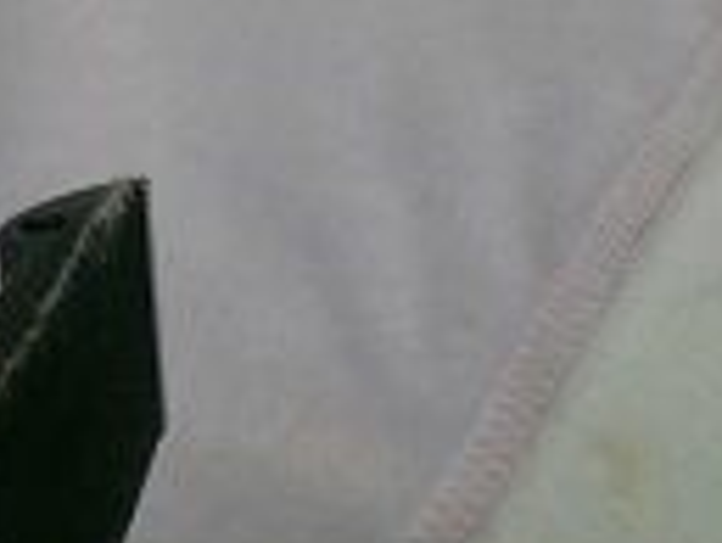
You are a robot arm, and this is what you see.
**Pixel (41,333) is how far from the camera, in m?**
0.080 meters

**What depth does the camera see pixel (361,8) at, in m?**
0.224 meters

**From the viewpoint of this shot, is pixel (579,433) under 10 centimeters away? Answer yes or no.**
No

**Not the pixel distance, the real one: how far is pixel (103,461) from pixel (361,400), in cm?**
8.3 centimeters

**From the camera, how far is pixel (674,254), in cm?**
18.5 centimeters

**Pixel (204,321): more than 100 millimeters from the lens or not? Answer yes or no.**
Yes

